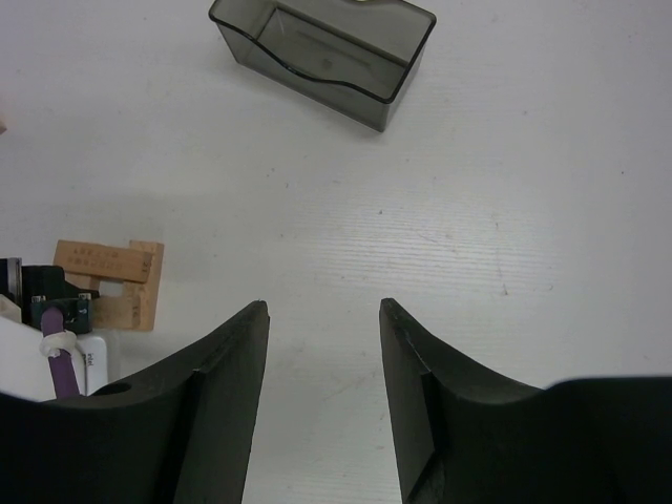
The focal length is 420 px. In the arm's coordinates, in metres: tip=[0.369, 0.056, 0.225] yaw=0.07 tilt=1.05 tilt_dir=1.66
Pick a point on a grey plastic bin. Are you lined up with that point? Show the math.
Grey plastic bin: at (326, 53)
Where the gripper would land if it went straight down: (342, 320)
Gap right in the picture ≈ -0.011 m
Gap up in the picture ≈ 0.237 m
Picture right, in the arm's axes = (cos(yaw), sin(yaw)) = (cos(0.07), sin(0.07)) = (0.998, 0.070)
Picture up, in the arm's axes = (-sin(yaw), cos(yaw)) = (-0.070, 0.998)
Move = gap right * picture right + gap up * picture up = -0.011 * (0.998, 0.070) + 0.237 * (-0.070, 0.998) = (-0.028, 0.236) m
New position = tip + move = (0.369, 0.056) + (-0.028, 0.236) = (0.341, 0.292) m
Length of the move = sqrt((-0.028)^2 + 0.236^2) = 0.238 m
Lined up (within 0.02 m)? 0.238 >= 0.02, so no
